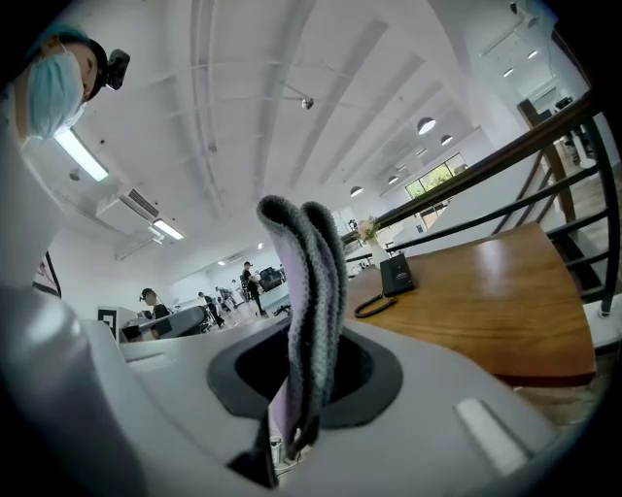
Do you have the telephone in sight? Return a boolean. true
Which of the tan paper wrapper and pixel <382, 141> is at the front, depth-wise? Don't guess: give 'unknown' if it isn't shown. unknown
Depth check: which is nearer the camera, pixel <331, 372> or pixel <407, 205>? pixel <331, 372>
